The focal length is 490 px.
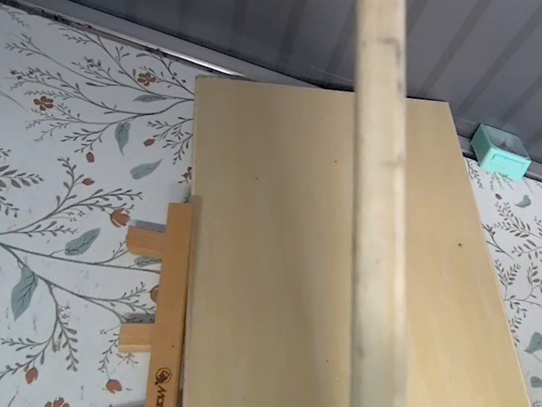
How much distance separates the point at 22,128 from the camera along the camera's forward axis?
49.0cm

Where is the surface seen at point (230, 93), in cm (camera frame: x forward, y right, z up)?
(51.1, -3.6, 10.4)

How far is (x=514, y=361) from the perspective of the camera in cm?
41.4

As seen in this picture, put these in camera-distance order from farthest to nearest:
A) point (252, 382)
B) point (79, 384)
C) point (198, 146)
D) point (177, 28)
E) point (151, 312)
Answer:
point (177, 28), point (198, 146), point (151, 312), point (79, 384), point (252, 382)

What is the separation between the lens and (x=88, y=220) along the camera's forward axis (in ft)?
1.522

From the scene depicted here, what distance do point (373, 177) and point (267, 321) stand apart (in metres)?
0.345

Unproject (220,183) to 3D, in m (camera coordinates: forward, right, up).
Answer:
(0.460, -0.041, 0.017)

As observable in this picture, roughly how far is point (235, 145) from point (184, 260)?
0.119m

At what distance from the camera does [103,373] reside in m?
0.415

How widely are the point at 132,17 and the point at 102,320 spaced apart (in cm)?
31.2

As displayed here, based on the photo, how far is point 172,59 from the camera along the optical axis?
1.803 ft

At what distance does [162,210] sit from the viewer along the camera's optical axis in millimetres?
477

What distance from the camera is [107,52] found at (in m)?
0.540

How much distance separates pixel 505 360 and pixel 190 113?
1.254 ft

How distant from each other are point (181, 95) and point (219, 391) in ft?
0.940

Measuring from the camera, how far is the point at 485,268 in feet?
1.488

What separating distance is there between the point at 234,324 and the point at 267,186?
126 mm

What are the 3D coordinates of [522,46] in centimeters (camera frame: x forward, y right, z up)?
(47.0, 26.4, 15.5)

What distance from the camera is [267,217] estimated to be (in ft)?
1.482

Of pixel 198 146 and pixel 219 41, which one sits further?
pixel 219 41

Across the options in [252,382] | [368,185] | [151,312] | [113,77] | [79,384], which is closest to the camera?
[368,185]

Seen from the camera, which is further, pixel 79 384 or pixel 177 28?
pixel 177 28

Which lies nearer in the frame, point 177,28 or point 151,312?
point 151,312
